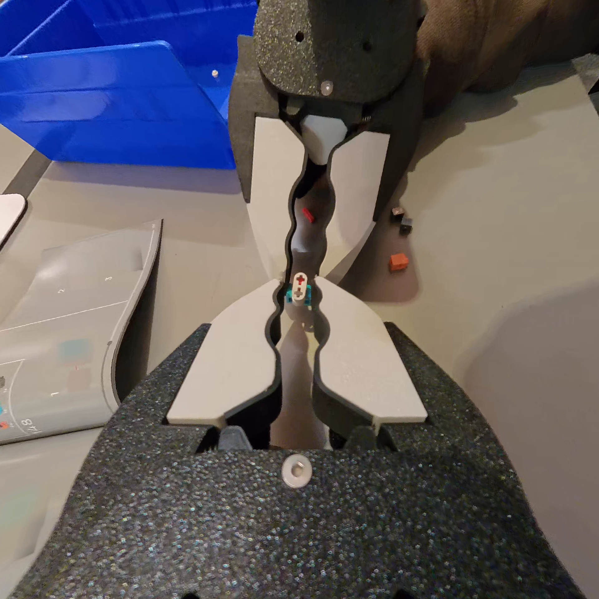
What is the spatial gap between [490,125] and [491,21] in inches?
2.67

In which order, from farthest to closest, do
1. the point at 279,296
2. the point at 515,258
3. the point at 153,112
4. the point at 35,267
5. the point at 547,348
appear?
the point at 35,267 → the point at 153,112 → the point at 515,258 → the point at 547,348 → the point at 279,296

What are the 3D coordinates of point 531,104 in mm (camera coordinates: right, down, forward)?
(200, -167, 216)

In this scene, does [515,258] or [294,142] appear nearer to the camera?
[294,142]

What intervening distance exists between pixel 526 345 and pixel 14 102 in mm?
461

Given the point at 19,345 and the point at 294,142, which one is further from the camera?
the point at 19,345

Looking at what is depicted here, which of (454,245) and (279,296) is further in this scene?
(454,245)

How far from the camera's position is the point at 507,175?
193mm

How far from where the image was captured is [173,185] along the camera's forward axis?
261 mm

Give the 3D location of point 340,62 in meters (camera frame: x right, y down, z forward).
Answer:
(0.018, -0.106, 0.112)

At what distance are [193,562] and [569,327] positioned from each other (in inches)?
8.09

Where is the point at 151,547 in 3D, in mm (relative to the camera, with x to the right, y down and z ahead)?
(-24, 40, 41)

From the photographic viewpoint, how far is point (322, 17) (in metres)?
0.109

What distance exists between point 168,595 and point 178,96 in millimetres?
255

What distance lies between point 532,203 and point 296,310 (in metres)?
0.186

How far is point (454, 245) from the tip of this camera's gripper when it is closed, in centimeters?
12.0

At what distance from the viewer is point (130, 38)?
1.107 ft

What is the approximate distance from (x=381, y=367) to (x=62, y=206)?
14.77 inches

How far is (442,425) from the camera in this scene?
6.2 centimetres

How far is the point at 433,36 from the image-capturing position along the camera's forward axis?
6.64 inches

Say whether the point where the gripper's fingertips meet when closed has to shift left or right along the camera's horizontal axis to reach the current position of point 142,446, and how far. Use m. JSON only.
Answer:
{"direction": "left", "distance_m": 0.035}

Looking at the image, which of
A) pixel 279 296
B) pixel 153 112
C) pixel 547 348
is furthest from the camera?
pixel 153 112

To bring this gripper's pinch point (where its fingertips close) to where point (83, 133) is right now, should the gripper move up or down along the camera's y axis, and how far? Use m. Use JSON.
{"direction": "up", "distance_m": 0.158}

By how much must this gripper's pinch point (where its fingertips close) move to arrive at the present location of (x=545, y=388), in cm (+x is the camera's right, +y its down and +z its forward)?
(13.5, 5.8, -0.7)

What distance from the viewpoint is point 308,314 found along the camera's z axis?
17.9 centimetres

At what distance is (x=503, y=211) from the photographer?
0.598 feet

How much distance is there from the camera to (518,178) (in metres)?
0.191
